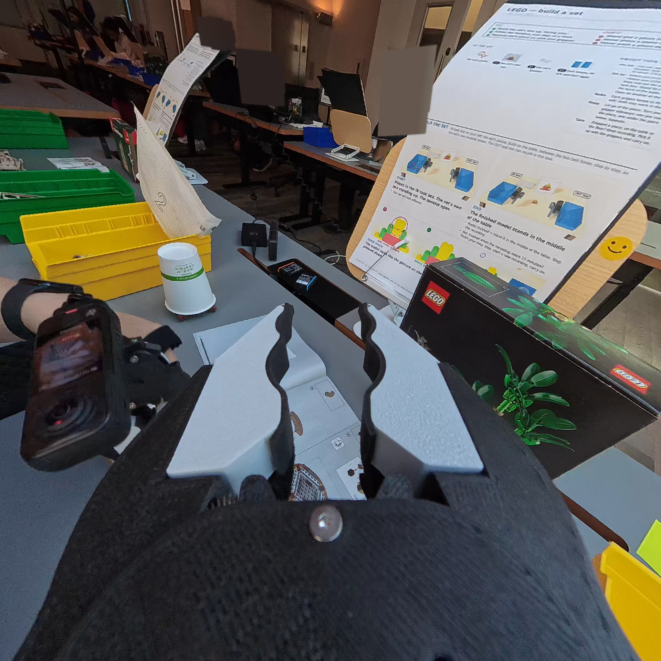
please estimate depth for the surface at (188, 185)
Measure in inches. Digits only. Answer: 21
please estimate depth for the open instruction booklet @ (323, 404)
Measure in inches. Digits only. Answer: 17
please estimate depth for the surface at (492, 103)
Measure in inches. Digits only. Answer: 14
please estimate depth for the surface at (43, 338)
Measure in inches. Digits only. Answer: 7
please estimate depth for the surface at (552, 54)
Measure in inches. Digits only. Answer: 13
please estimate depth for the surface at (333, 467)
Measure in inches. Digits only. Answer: 15
